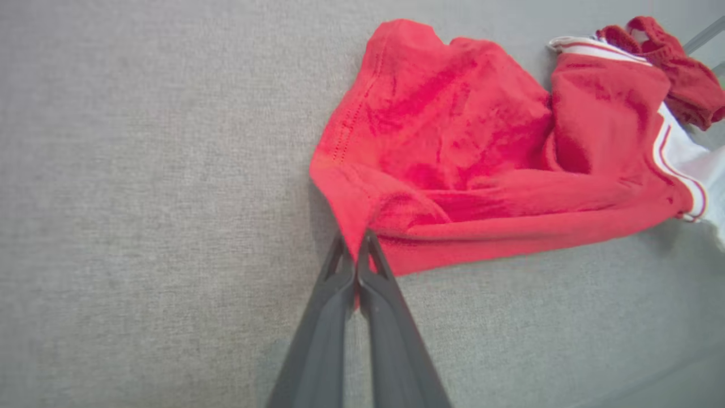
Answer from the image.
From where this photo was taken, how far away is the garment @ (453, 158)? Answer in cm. 18.3 centimetres.
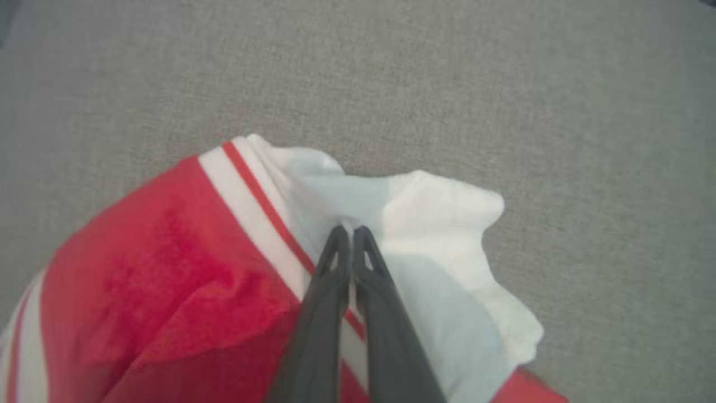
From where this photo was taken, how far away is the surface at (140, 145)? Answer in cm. 12.8 centimetres.
